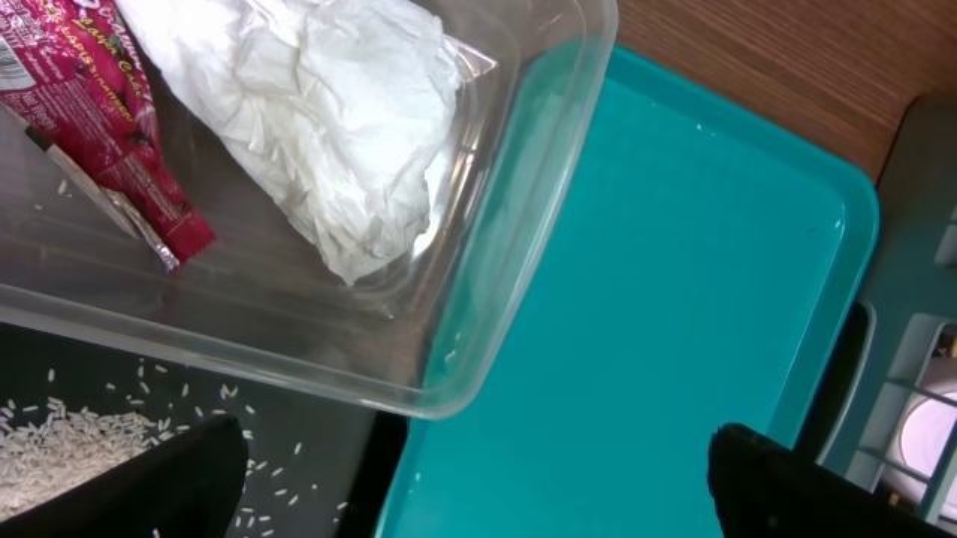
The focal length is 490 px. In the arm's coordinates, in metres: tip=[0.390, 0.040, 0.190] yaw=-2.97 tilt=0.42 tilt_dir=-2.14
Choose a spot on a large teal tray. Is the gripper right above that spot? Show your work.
Large teal tray: at (669, 342)
Where the gripper would land: (382, 279)
Error right in the picture: about 0.198 m
Error up in the picture: about -0.054 m
Picture right, in the arm's axes = (cos(yaw), sin(yaw)) = (cos(-2.97), sin(-2.97)) = (-0.985, -0.171)
Picture up, in the arm's axes = (-sin(yaw), cos(yaw)) = (0.171, -0.985)
Move = error right * picture right + error up * picture up = 0.198 * (-0.985, -0.171) + (-0.054) * (0.171, -0.985) = (-0.204, 0.019) m
New position = tip + move = (0.390, 0.040) + (-0.204, 0.019) = (0.186, 0.059) m
Distance to move = sqrt((-0.204)^2 + 0.019^2) = 0.205 m
Lined up (within 0.02 m)? 0.205 >= 0.02, so no
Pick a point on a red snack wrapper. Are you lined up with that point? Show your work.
Red snack wrapper: at (75, 87)
Where the gripper would land: (382, 279)
Error right in the picture: about -0.123 m
Error up in the picture: about 0.090 m
Picture right, in the arm's axes = (cos(yaw), sin(yaw)) = (cos(-2.97), sin(-2.97)) = (-0.985, -0.171)
Picture up, in the arm's axes = (-sin(yaw), cos(yaw)) = (0.171, -0.985)
Move = error right * picture right + error up * picture up = -0.123 * (-0.985, -0.171) + 0.090 * (0.171, -0.985) = (0.137, -0.068) m
New position = tip + move = (0.390, 0.040) + (0.137, -0.068) = (0.527, -0.028) m
Distance to move = sqrt(0.137^2 + (-0.068)^2) = 0.153 m
Lined up (within 0.02 m)? 0.153 >= 0.02, so no
